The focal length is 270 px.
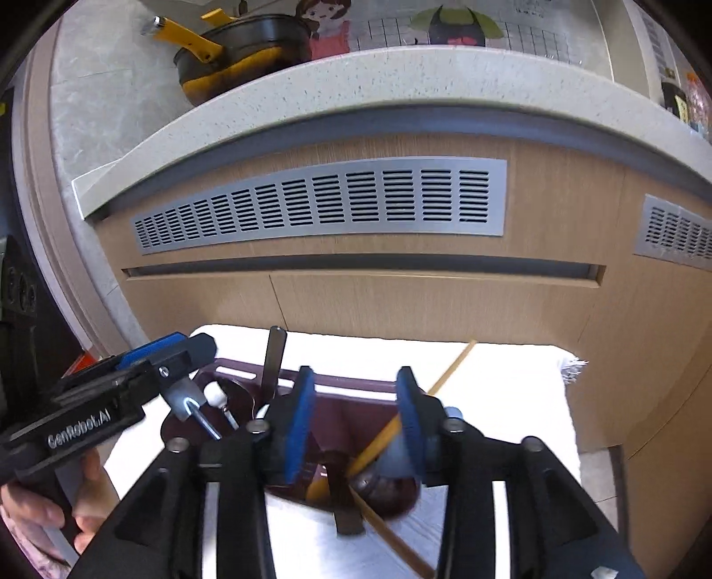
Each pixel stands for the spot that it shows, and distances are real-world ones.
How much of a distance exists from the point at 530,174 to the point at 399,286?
19.7 centimetres

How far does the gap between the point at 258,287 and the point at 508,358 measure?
1.164ft

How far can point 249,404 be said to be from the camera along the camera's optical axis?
0.661ft

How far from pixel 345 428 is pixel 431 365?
0.541 ft

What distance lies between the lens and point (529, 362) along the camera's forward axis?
28.9 cm

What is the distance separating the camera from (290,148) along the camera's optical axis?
25.3 centimetres

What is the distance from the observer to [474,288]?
297 millimetres

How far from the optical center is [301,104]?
202 mm

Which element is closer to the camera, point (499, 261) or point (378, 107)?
point (378, 107)

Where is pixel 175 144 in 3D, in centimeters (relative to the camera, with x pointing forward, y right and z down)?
(24.6, -22.2, -19.7)

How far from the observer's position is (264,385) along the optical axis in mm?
188

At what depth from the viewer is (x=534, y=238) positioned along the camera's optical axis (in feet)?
0.79

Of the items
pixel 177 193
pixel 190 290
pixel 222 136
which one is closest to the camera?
pixel 222 136

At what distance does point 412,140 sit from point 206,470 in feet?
0.91

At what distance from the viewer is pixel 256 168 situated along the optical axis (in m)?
0.28

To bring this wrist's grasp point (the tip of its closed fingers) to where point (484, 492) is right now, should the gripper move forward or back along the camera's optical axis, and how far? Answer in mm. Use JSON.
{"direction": "back", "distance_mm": 79}

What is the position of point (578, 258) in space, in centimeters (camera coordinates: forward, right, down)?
(23.3, 25.7, -5.1)

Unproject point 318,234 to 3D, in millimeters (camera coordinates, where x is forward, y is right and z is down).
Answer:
(309, -41, -79)

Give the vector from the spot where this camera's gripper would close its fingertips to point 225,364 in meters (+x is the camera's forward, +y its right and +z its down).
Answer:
(0.087, -0.112, 0.016)

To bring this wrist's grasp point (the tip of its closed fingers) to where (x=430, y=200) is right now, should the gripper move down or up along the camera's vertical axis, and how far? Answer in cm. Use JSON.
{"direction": "up", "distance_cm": 13.9}

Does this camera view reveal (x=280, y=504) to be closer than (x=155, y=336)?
Yes

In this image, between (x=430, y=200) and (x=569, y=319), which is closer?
(x=430, y=200)

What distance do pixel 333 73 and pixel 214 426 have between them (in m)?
0.33

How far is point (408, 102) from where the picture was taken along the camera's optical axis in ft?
0.61

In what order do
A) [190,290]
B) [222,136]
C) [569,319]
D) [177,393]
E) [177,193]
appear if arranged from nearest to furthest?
[177,393], [222,136], [569,319], [177,193], [190,290]

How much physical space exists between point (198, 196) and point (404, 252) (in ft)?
0.93

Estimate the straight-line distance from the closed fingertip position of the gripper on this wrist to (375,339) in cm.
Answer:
24.8
